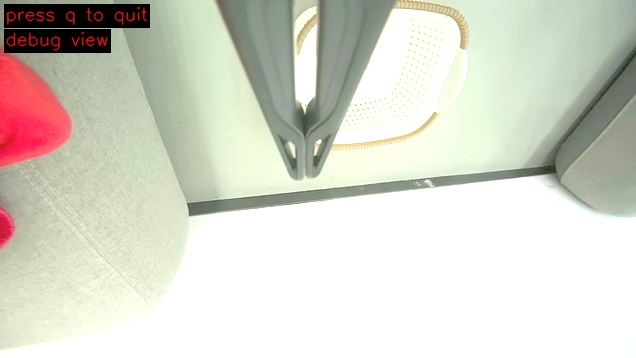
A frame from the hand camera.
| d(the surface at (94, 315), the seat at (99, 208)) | 6.1 inches |
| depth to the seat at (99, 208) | 9.8 inches |
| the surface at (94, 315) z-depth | 11.7 inches |
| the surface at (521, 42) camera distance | 22.9 inches |
